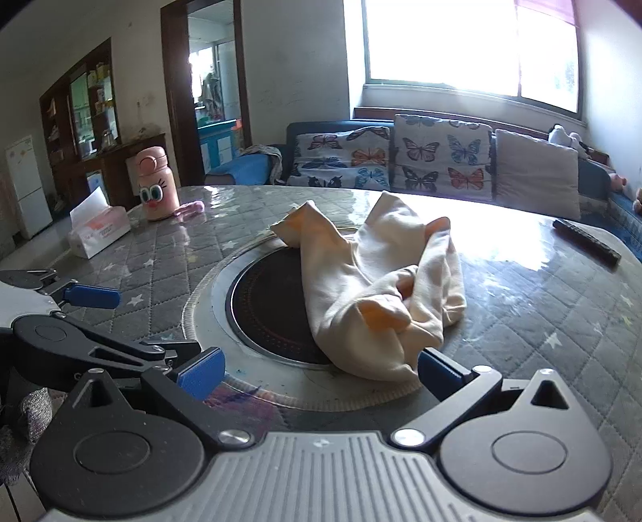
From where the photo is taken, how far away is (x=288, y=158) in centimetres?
181.6

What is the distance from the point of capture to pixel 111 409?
0.182 ft

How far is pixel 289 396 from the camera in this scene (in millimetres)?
217

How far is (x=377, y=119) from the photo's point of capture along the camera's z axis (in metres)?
1.769

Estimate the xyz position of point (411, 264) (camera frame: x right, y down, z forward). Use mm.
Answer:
(109, -16, 348)

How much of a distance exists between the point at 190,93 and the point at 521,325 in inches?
117.47

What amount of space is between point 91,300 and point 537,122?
9.490 feet

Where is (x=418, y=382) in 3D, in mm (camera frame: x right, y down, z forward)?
(78, 83, 217)

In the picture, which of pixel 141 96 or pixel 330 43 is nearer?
pixel 330 43

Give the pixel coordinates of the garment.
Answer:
(373,289)

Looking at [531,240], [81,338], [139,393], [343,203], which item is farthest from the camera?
[343,203]

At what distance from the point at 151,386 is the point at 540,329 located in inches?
12.95

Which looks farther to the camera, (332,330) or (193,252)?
(193,252)

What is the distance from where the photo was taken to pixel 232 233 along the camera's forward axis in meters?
0.465

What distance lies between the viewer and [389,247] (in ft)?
1.234

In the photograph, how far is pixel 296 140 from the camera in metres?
1.802

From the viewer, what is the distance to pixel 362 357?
201 millimetres

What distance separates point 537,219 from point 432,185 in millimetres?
1176
